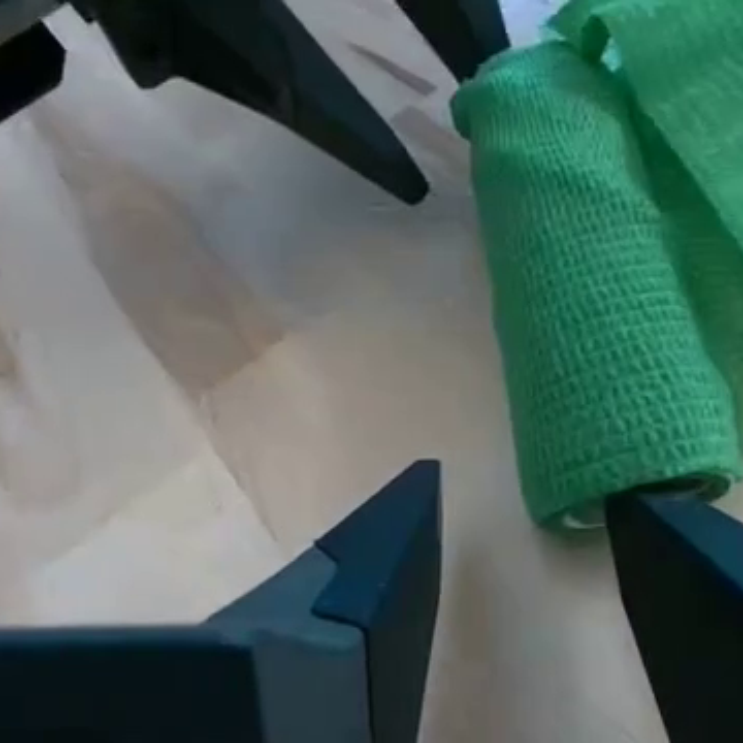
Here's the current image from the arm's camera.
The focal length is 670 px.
Gripper aimed at the cloth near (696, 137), within 1 inch?
1. Yes 2. No
2. No
